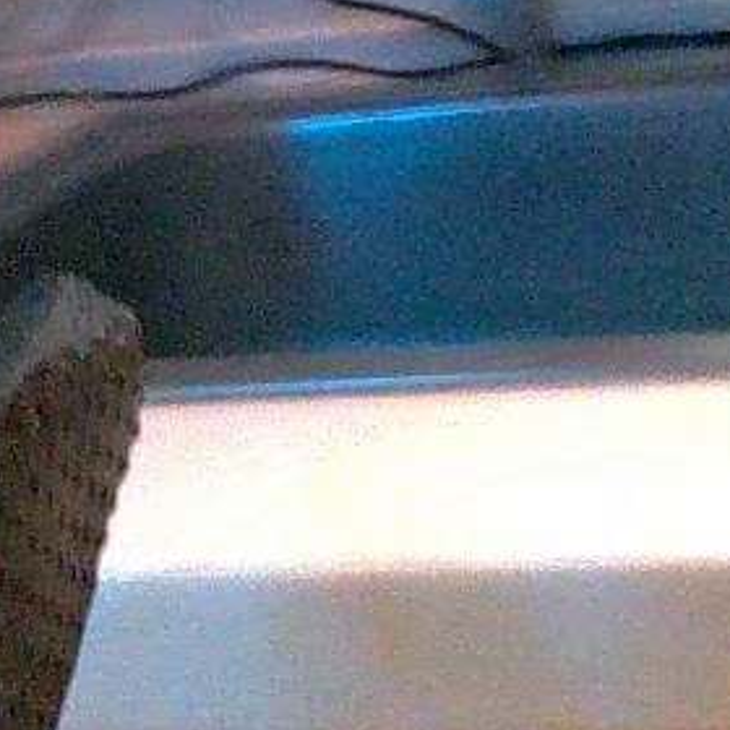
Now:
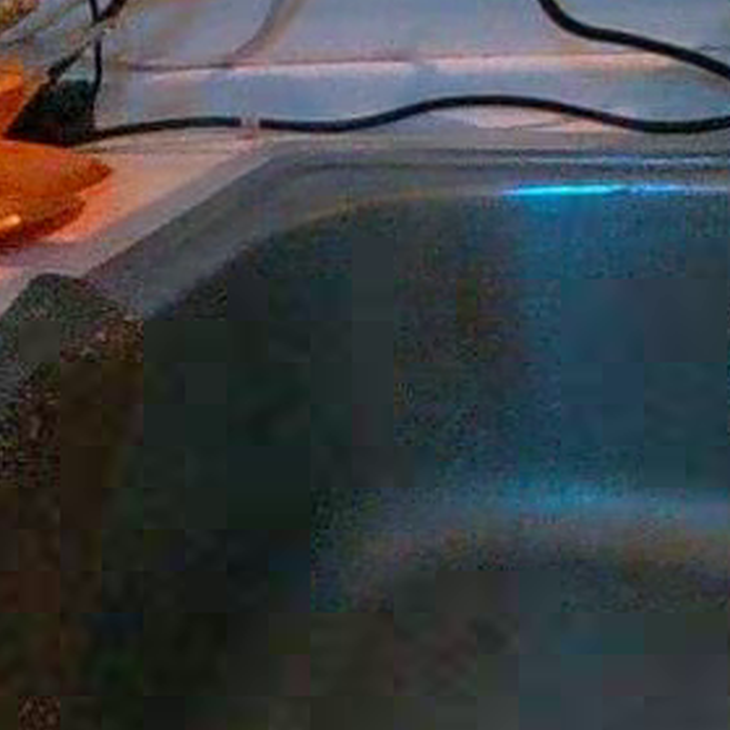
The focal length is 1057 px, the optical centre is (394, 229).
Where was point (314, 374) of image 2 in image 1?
[156, 276]
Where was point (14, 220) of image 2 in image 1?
out of view
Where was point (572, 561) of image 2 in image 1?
hidden
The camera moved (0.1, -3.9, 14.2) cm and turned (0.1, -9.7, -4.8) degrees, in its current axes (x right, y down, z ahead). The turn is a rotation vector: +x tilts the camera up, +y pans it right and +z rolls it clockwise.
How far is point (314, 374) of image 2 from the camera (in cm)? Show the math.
In image 1: (156, 276)
Lens distortion: small
Corrected for the turn = (156, 276) rotated by (-0.1, 9.7, 4.8) degrees = (336, 265)
Disparity in y = 265 − 374 = -109 px
Pixels from centre = 265 − 229 = 36 px
Depth = (focal length × move down − pixels from centre × move ahead) / disparity = (1057 × (-3.9) − 36 × 14.2) / (-109) = (-4122.3 − 511.2) / (-109) = -4633.5 / (-109) = 42.5 cm
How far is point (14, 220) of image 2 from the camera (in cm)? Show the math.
In image 1: out of view, so can't triangulate
Estimated depth ≈ 39.3 cm
